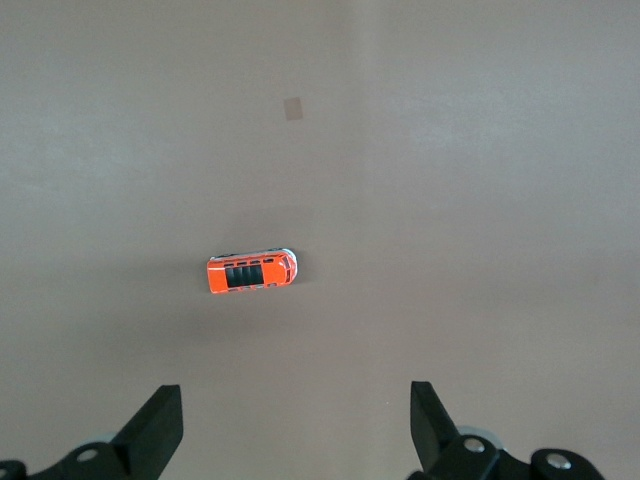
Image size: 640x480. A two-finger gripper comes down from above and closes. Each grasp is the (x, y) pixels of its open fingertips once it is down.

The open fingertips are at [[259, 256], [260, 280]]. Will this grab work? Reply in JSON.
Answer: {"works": false, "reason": "too_narrow"}

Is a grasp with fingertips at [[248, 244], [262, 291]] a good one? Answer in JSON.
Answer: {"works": true}

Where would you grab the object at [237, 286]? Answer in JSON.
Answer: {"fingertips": [[251, 246], [257, 290]]}

